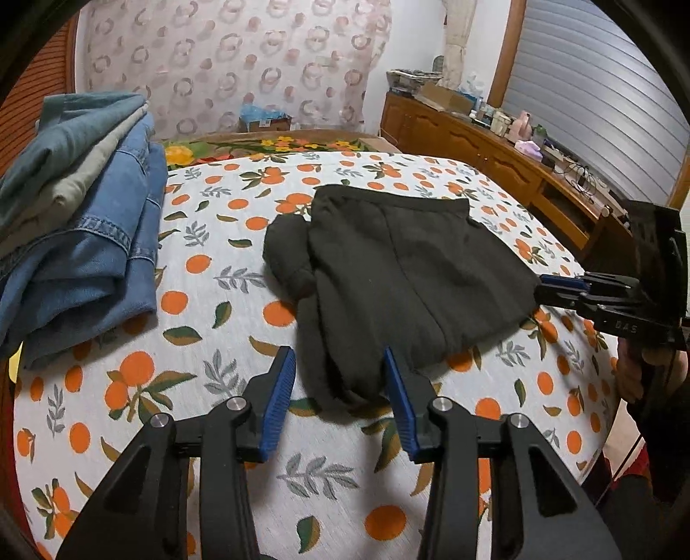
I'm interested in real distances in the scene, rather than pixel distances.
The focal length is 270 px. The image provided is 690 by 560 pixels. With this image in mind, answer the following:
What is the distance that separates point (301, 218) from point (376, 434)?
0.511 feet

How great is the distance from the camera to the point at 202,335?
0.146 metres

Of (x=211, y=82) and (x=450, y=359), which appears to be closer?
(x=450, y=359)

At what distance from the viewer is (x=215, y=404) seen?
121 millimetres

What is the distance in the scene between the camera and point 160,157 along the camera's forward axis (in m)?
0.228

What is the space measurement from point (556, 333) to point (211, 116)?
6.837 ft

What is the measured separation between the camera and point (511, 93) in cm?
118.7

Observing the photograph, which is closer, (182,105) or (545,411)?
(545,411)

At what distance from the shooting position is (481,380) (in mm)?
152

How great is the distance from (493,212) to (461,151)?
135.1cm

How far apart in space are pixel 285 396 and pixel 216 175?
28.2cm

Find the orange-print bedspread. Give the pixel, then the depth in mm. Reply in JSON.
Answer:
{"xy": [216, 388], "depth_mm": 127}

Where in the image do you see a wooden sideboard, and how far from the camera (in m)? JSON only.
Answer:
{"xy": [496, 151], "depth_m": 1.110}

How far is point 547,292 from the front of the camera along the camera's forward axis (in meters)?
0.182

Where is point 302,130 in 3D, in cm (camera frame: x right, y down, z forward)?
(-19.6, -88.0, 126.2)

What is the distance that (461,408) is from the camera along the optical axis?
7.1 cm

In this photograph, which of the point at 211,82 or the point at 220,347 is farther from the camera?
the point at 211,82

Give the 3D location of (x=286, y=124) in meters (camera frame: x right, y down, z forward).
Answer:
(-0.347, -1.128, 1.527)

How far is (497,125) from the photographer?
49.16 inches
